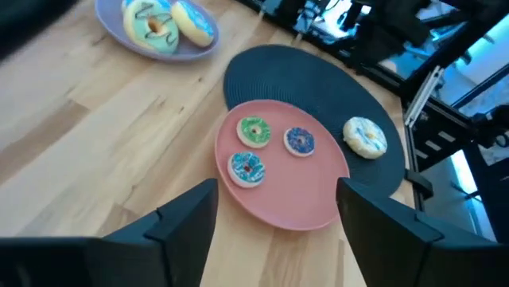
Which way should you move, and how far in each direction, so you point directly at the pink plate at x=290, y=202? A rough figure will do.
I'd say 3 cm to the right and 13 cm down.
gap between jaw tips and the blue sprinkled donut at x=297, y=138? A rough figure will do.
Distance is 29 cm.
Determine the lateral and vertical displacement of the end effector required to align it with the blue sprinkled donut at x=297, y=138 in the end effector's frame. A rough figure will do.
To line the gripper up with the blue sprinkled donut at x=297, y=138 in its own frame, it should move 5 cm to the right and 7 cm down.
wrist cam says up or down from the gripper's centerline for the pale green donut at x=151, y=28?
I'd say up.
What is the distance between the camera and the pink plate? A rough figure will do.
Looks like 33 cm.
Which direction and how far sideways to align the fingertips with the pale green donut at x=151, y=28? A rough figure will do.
Maybe 17 cm to the left.
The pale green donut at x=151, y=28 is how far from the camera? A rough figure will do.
About 38 cm from the camera.
